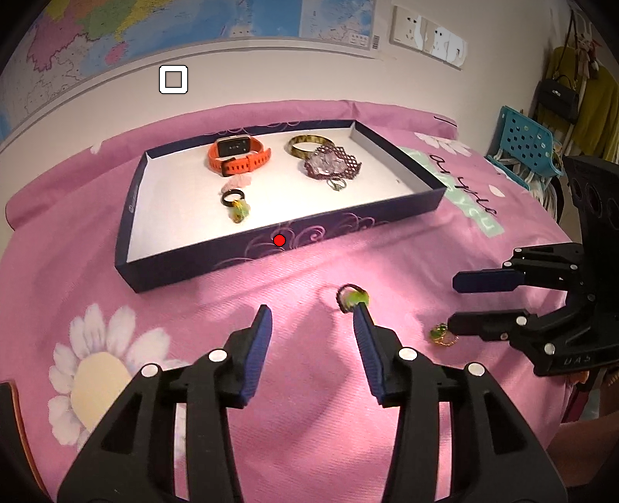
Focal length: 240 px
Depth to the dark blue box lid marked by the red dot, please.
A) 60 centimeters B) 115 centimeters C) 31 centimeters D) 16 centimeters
D) 16 centimeters
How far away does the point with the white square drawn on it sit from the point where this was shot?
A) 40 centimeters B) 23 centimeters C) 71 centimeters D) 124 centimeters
B) 23 centimeters
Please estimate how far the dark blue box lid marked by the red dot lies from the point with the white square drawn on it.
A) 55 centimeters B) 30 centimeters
B) 30 centimeters
